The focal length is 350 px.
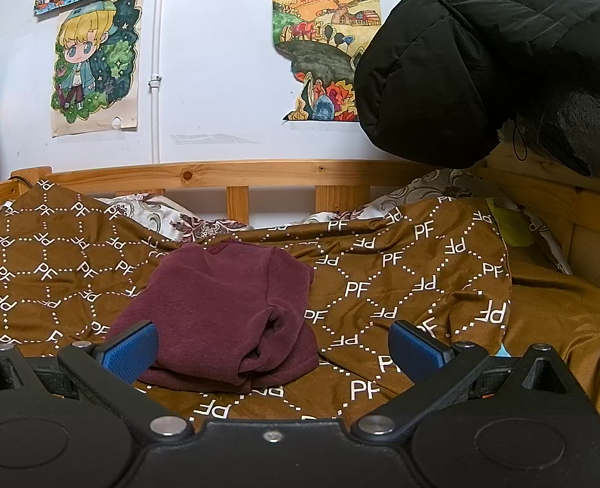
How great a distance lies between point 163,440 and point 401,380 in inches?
12.71

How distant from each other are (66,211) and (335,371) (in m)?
0.54

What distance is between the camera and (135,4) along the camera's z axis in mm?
660

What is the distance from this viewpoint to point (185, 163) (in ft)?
2.37

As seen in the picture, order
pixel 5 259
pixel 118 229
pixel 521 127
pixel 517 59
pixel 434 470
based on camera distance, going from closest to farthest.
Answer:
pixel 434 470 < pixel 517 59 < pixel 5 259 < pixel 521 127 < pixel 118 229

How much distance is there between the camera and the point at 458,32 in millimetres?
403

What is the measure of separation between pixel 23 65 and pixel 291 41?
747 mm

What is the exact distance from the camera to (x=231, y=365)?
0.982 ft

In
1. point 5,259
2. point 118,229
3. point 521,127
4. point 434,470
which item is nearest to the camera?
point 434,470

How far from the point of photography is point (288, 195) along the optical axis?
30.39 inches

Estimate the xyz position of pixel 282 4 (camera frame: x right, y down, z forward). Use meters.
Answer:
(-0.030, -0.559, 0.694)

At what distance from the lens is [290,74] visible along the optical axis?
746mm

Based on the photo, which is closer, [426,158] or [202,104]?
[426,158]

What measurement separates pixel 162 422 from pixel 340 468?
0.03m

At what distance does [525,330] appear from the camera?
30.5cm

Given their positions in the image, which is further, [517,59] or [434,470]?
[517,59]

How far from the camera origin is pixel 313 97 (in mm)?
763

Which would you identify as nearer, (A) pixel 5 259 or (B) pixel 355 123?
(A) pixel 5 259

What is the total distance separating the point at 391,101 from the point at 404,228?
19.5 cm

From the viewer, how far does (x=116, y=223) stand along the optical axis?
623 millimetres

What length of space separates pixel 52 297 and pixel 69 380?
0.48m

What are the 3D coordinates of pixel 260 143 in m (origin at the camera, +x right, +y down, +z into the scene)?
(-0.088, -0.227, 0.782)

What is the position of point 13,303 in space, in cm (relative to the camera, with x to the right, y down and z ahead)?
(-39.0, 8.5, 36.4)
